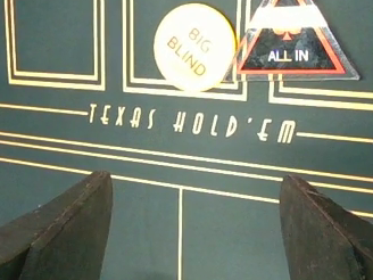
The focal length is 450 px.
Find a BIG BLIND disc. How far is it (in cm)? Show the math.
Pixel: (196, 47)
Opposite edges: (195, 4), (195, 91)
Apparent span = 91 - 4 = 87 px
Real span ≈ 4.9 cm
Depth = focal length · real span / apparent span = 450 · 4.9 / 87 = 25.3 cm
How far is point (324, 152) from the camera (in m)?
0.238
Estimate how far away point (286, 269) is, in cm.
25.7
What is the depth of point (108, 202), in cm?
14.4
